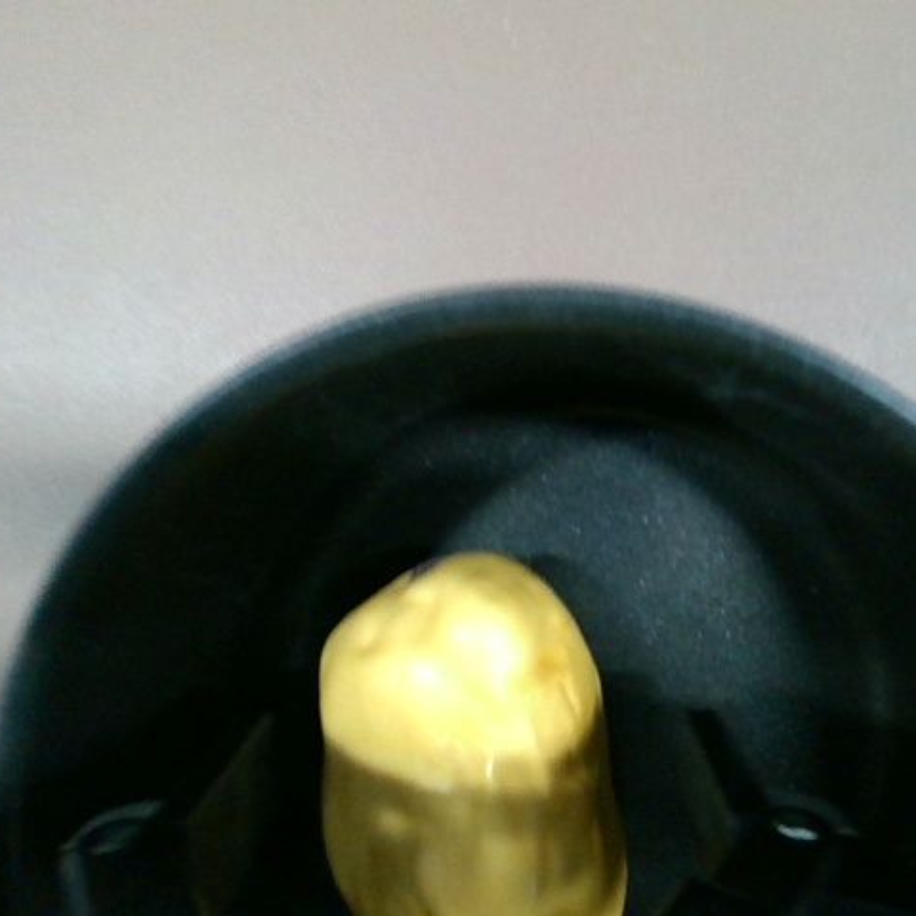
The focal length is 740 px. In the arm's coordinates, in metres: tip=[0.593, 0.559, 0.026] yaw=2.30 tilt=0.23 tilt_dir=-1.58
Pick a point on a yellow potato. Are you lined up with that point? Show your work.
Yellow potato: pixel (468, 705)
Where the gripper would land: (478, 729)
Error right in the image ≈ 0.006 m
Error up in the image ≈ 0.015 m
Image right, in the arm's axes = (cos(yaw), sin(yaw)) = (cos(2.30), sin(2.30)) = (-0.666, 0.746)
Image up, in the arm's axes = (-sin(yaw), cos(yaw)) = (-0.746, -0.666)
Move = error right * image right + error up * image up = 0.006 * (-0.666, 0.746) + 0.015 * (-0.746, -0.666) = (-0.015, -0.006) m
Target = tip + move = (0.593, 0.559) + (-0.015, -0.006) = (0.578, 0.553) m
Distance to move = sqrt((-0.015)^2 + (-0.006)^2) = 0.016 m
Lined up (within 0.02 m)? 0.016 < 0.02, so yes
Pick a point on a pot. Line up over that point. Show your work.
Pot: pixel (827, 575)
Where the gripper would land: (478, 729)
Error right in the image ≈ 0.078 m
Error up in the image ≈ 0.032 m
Image right, in the arm's axes = (cos(yaw), sin(yaw)) = (cos(2.30), sin(2.30)) = (-0.666, 0.746)
Image up, in the arm's axes = (-sin(yaw), cos(yaw)) = (-0.746, -0.666)
Move = error right * image right + error up * image up = 0.078 * (-0.666, 0.746) + 0.032 * (-0.746, -0.666) = (-0.076, 0.037) m
Target = tip + move = (0.593, 0.559) + (-0.076, 0.037) = (0.517, 0.596) m
Distance to move = sqrt((-0.076)^2 + 0.037^2) = 0.085 m
Lined up before moving (within 0.02 m)? 0.085 >= 0.02, so no
